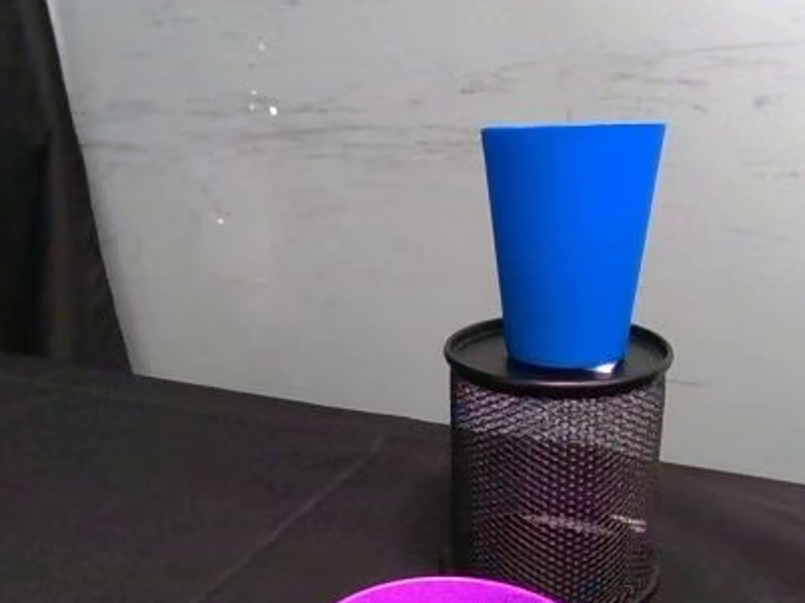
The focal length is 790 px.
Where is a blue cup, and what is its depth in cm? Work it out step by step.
Pixel: (569, 185)
Endpoints: (495, 246), (643, 246)
Size in pixels = 643 − 495 = 148 px
Actual size ≈ 5.0 cm
Depth = focal length × actual size ÷ size in pixels = 790 × 5.0 ÷ 148 = 26.7 cm
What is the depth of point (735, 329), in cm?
63.7
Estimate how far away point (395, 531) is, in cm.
36.1
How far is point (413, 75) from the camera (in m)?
0.702
